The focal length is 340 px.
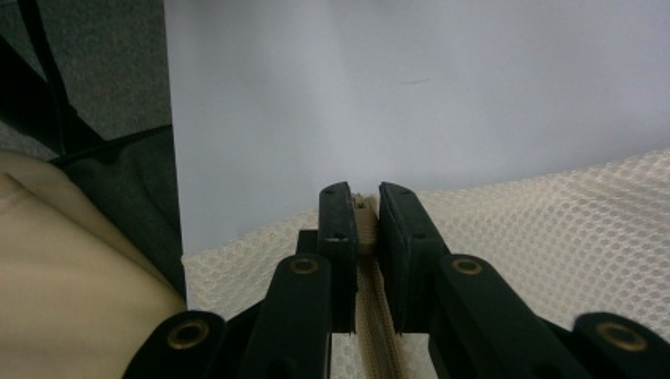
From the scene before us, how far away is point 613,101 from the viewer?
0.155 meters

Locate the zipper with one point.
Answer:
[364, 237]

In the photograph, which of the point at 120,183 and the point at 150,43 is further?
the point at 150,43

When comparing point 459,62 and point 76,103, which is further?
point 76,103

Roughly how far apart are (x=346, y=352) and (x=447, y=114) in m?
0.109

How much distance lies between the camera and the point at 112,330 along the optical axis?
0.176 meters

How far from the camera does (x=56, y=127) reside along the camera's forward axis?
0.314m

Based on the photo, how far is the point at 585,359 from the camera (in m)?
0.052

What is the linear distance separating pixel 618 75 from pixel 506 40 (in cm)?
5.3

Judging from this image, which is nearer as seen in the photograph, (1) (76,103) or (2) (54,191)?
(2) (54,191)

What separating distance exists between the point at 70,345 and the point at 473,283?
194 millimetres

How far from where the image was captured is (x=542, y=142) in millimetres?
151

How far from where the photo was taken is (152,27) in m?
0.896

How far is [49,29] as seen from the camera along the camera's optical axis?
90.8cm

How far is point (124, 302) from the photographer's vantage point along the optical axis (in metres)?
0.185

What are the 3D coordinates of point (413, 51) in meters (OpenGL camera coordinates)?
(0.038, 0.067, -0.165)

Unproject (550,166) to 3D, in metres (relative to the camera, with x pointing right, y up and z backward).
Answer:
(0.094, 0.010, -0.148)

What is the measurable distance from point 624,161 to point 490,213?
0.053 metres
